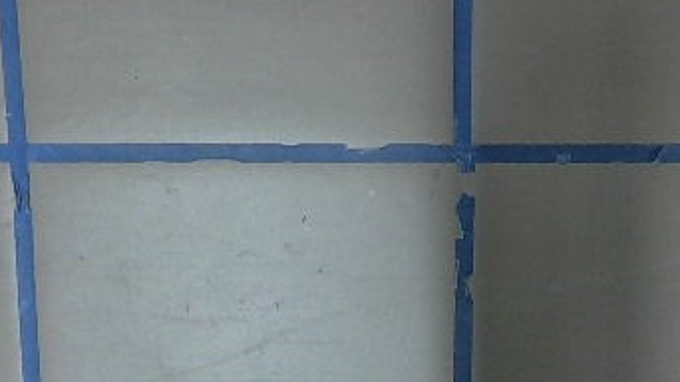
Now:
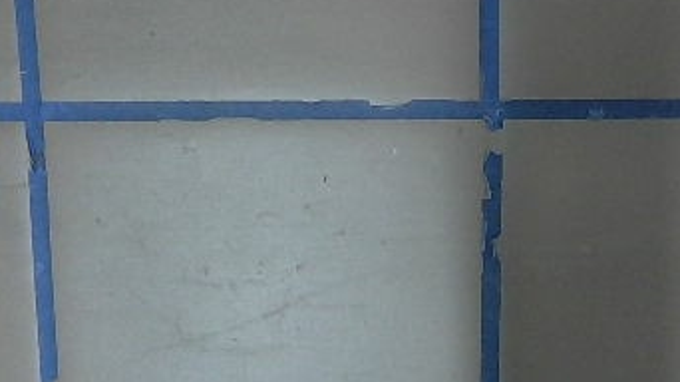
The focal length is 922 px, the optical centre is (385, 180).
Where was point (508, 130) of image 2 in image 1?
[479, 173]
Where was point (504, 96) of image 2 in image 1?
[475, 141]
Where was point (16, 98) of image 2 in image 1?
[2, 140]
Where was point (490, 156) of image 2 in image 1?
[462, 197]
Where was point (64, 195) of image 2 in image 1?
[49, 234]
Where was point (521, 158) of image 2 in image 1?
[492, 200]
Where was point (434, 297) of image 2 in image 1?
[409, 333]
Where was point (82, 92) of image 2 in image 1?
[67, 134]
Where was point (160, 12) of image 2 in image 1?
[143, 58]
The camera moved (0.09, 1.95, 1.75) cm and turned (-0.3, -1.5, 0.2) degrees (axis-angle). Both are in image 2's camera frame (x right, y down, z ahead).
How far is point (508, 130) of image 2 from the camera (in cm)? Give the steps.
In image 1: (479, 173)
Lens distortion: small
Corrected for the turn = (479, 173) rotated by (0.3, 1.5, -0.2) degrees = (503, 168)
Shift in y = 168 - 130 = 38 px
Pixels from centre = 168 - 180 = -12 px
Depth = (focal length * move down - pixels from centre * move ahead) / shift = (922 * 1.95 - (-12) * 1.75) / 38 = (1797.9 - (-21)) / 38 = 1818.9 / 38 = 47.9 cm
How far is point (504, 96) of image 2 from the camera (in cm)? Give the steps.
In image 1: (475, 141)
Lens distortion: small
Corrected for the turn = (475, 141) rotated by (0.3, 1.5, -0.2) degrees = (499, 136)
Shift in y = 136 - 96 = 40 px
Pixels from centre = 136 - 180 = -44 px
Depth = (focal length * move down - pixels from centre * move ahead) / shift = (922 * 1.95 - (-44) * 1.75) / 40 = (1797.9 - (-77)) / 40 = 1874.9 / 40 = 46.9 cm
